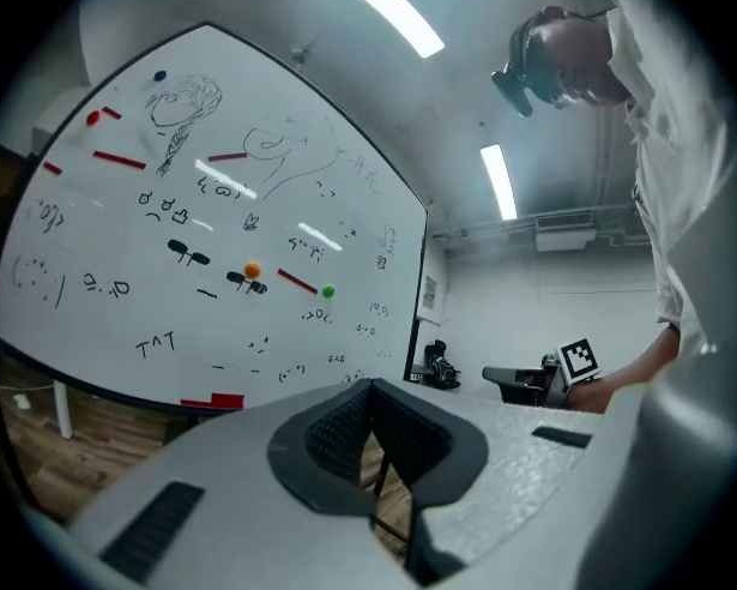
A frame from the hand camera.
For my depth test, please say which of the green magnet at (328, 294) and the orange magnet at (254, 270) is the farther object.
(A) the orange magnet (B) the green magnet
=> B
Which is further into the scene, the surface at (424, 375) or the surface at (322, 277)?
(A) the surface at (322, 277) (B) the surface at (424, 375)
=> B
How far do you reckon the green magnet at (328, 294) is from the orange magnet at (254, 270)?
(A) 12.1 cm (B) 4.7 cm (C) 19.4 cm (D) 7.6 cm
=> C
Is the surface at (209, 305) in front of the surface at (408, 202), as seen from the camera?
(A) No (B) Yes
=> B
Estimate the true distance between the surface at (418, 259) and the surface at (424, 375).
(A) 594.4 cm (B) 1163.0 cm (C) 303.8 cm (D) 2275.6 cm
=> C
